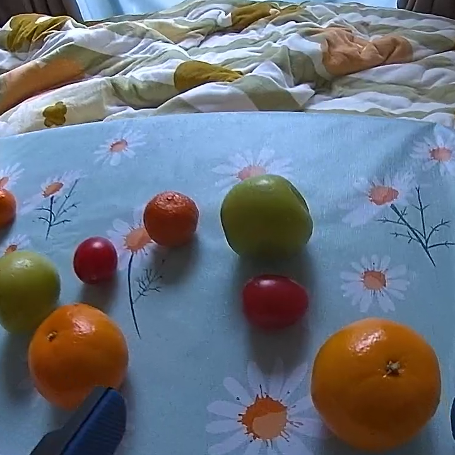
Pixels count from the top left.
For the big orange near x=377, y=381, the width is 2.2 inches.
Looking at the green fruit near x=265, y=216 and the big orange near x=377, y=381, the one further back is the green fruit.
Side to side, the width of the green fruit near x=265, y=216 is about 1.9 inches.
